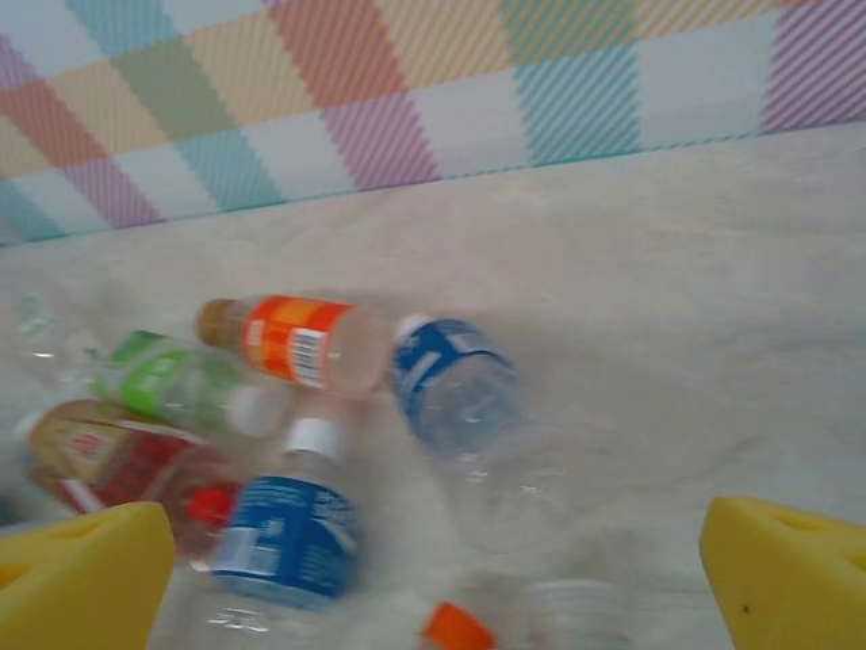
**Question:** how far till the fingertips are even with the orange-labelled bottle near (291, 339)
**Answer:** 220 mm

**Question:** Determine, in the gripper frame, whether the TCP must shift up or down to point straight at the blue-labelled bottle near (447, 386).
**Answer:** Down

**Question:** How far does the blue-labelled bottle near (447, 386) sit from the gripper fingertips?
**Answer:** 176 mm

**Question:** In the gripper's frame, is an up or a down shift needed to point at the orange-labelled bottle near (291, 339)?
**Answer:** Down

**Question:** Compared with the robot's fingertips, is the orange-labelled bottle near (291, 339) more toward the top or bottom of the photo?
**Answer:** Top

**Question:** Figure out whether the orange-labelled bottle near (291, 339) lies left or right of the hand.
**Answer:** Left

